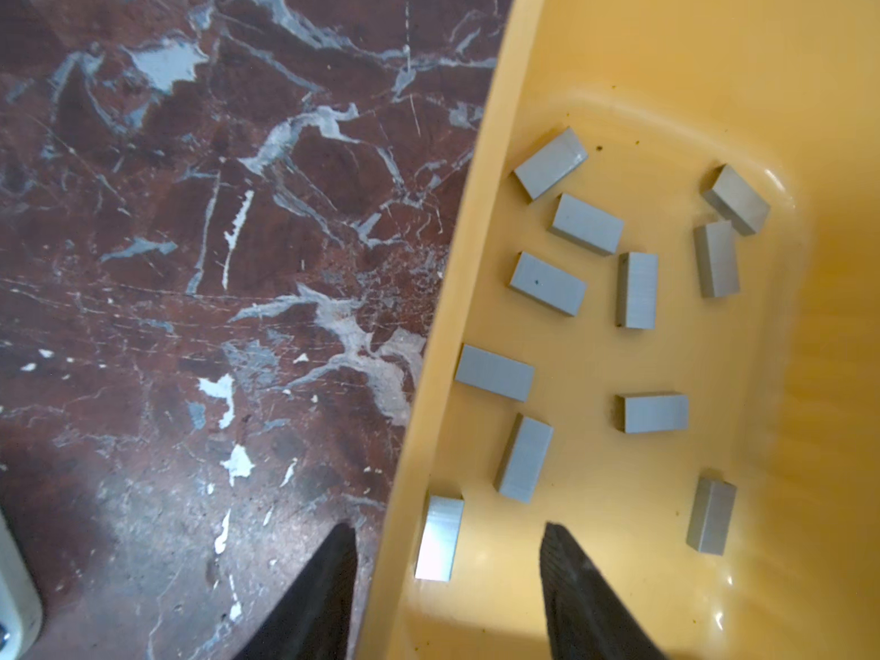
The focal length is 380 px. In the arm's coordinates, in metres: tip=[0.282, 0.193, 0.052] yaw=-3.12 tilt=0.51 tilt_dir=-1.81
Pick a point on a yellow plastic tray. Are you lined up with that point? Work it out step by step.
Yellow plastic tray: pixel (829, 86)
Going straight down, the gripper lands at: (424, 479)
Gap right in the picture ~ 0.120 m
Gap up in the picture ~ 0.117 m
Picture right, in the arm's axes = (cos(yaw), sin(yaw)) = (cos(-3.12), sin(-3.12)) = (-1.000, -0.022)
Picture up, in the arm's axes = (-sin(yaw), cos(yaw)) = (0.022, -1.000)
Move = gap right * picture right + gap up * picture up = 0.120 * (-1.000, -0.022) + 0.117 * (0.022, -1.000) = (-0.117, -0.120) m
Goal = tip + move = (0.282, 0.193) + (-0.117, -0.120) = (0.165, 0.073) m
Length of the move = sqrt((-0.117)**2 + (-0.120)**2) = 0.168 m
Lined up (within 0.02 m)? 0.168 >= 0.02, so no
